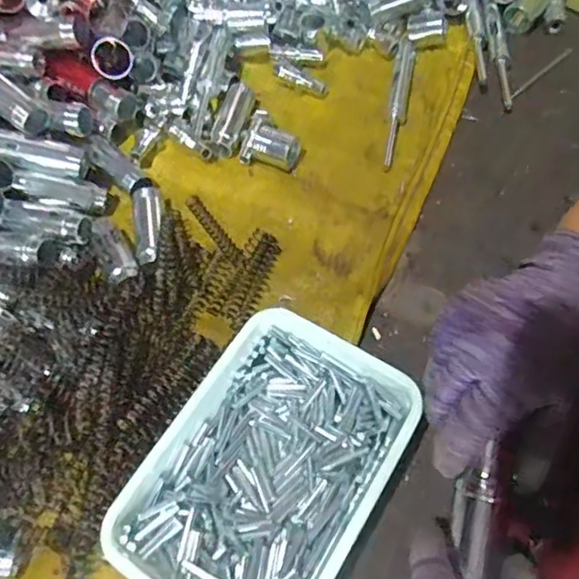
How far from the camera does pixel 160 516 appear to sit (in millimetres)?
346

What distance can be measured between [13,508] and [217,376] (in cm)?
14.1

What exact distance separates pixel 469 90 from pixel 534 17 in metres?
0.103

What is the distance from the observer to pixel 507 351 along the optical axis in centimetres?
25.9

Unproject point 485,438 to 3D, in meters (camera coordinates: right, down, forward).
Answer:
(0.094, 0.070, 0.263)

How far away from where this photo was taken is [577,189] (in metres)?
0.439

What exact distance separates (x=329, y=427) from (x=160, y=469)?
107 mm

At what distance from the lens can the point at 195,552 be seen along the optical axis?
1.112 ft

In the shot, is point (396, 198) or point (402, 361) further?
point (396, 198)

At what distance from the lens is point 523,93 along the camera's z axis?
0.496 metres

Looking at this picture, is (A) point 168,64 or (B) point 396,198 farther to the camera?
(A) point 168,64

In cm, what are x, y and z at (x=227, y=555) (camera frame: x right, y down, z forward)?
(-3.4, 15.3, 33.9)

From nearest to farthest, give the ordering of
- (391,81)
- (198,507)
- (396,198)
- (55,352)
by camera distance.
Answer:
(198,507) < (55,352) < (396,198) < (391,81)

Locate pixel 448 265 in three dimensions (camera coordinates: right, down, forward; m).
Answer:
(0.121, -0.019, 0.415)

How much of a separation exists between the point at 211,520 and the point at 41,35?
0.395 metres

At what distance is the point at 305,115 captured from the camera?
1.668 ft

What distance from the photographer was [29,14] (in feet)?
1.527

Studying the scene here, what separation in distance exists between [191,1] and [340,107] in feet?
0.530

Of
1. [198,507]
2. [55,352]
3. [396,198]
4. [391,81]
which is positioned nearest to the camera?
[198,507]

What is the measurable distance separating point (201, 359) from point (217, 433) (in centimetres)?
5.4

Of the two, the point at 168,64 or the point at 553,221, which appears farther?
the point at 168,64

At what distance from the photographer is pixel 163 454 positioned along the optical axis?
36.1cm

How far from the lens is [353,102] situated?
513 mm
